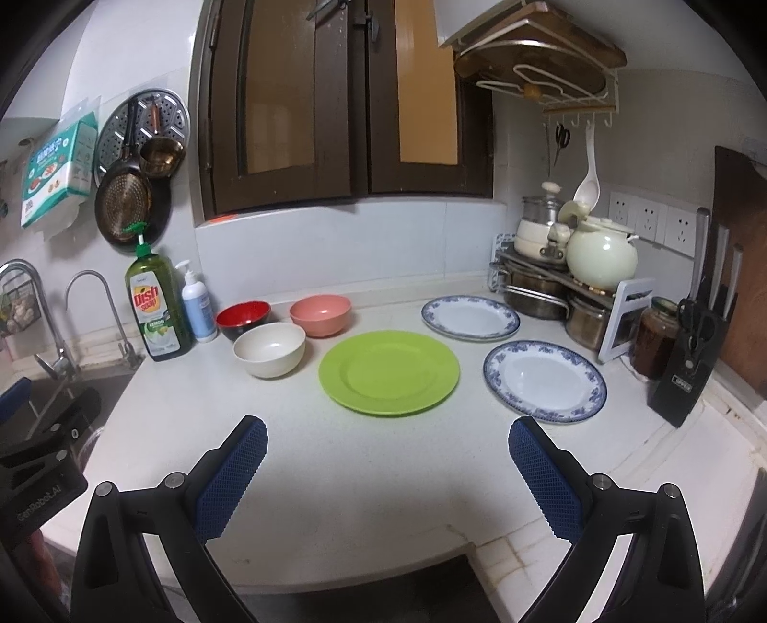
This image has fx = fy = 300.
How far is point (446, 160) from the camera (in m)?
0.634
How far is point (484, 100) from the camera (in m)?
0.560
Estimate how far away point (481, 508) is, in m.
0.240
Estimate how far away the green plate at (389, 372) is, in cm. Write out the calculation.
Real size ≈ 20.5 cm
Edges: (318, 373), (460, 373)
Size in pixels = 460 - 318 = 142 px
Distance from the camera = focal length · real size / size in pixels = 300 · 20.5 / 142 = 43.3 cm
